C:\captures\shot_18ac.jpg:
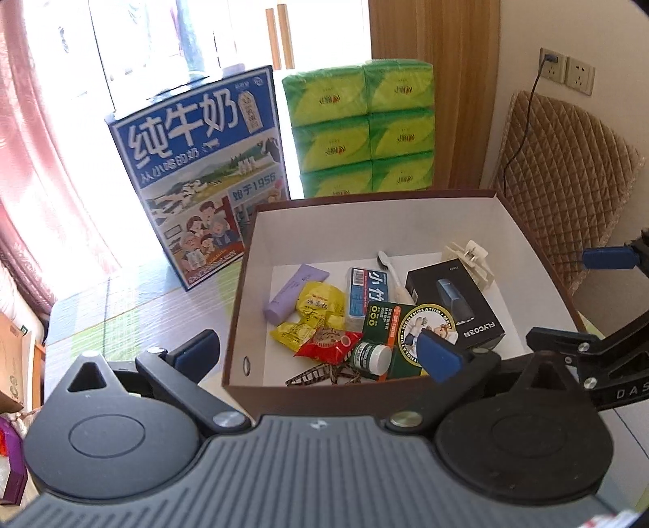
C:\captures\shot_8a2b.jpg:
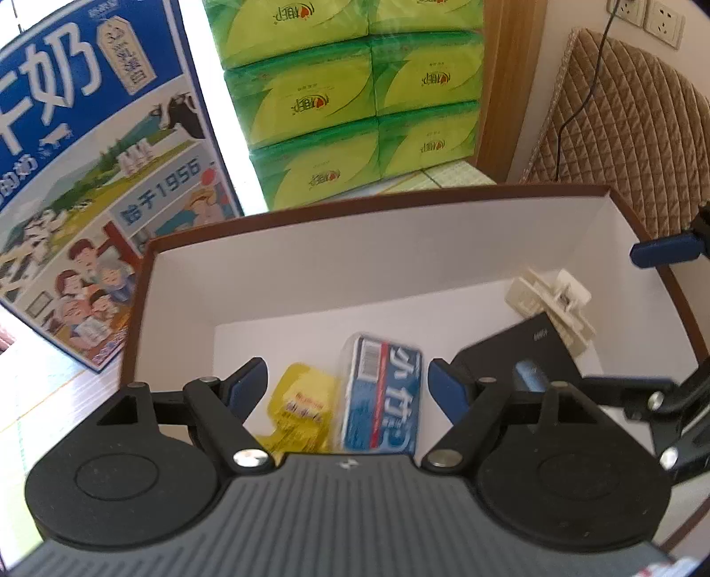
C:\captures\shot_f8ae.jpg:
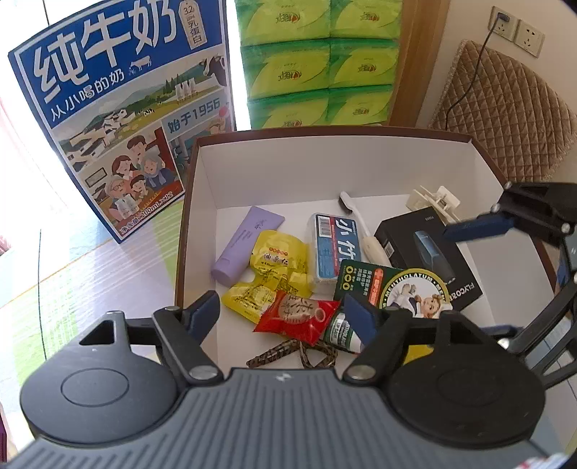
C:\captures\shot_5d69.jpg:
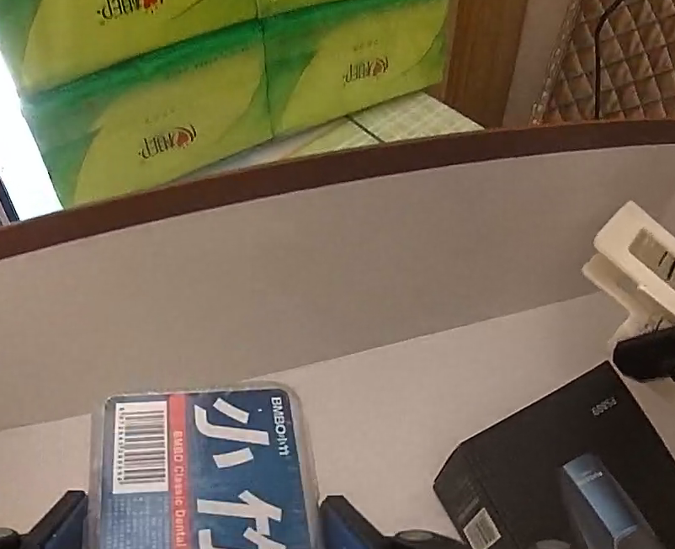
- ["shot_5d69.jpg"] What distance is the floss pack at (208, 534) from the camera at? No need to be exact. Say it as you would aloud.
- Twelve centimetres.
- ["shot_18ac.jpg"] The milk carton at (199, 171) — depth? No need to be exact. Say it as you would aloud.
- Thirty-six centimetres.
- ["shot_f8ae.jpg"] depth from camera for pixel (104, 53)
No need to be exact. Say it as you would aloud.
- Sixteen centimetres.
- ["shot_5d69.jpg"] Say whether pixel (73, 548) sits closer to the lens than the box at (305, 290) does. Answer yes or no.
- Yes.
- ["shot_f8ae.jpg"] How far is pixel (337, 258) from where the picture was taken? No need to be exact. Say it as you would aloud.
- Twenty-seven centimetres.
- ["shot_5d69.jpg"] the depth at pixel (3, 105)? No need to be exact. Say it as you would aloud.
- Twenty-six centimetres.
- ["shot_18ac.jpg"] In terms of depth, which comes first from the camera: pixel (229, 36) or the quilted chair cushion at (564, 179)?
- The quilted chair cushion at (564, 179).
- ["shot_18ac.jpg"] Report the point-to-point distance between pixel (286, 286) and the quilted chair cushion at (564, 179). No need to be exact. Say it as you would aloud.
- Seventy-seven centimetres.
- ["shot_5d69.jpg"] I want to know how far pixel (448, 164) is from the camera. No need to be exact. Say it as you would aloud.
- Twenty-one centimetres.
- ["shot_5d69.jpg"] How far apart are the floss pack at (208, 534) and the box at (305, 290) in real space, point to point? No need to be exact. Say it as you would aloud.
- Twelve centimetres.
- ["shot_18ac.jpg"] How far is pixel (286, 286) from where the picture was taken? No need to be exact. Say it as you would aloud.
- Forty-one centimetres.
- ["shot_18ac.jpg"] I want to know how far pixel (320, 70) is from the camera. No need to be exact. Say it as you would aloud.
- Forty centimetres.
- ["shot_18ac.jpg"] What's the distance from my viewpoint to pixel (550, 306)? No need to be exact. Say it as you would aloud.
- Twenty-seven centimetres.
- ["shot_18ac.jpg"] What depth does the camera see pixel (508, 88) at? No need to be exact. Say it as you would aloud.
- Sixty-seven centimetres.
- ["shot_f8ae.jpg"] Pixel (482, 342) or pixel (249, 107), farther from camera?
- Pixel (249, 107).
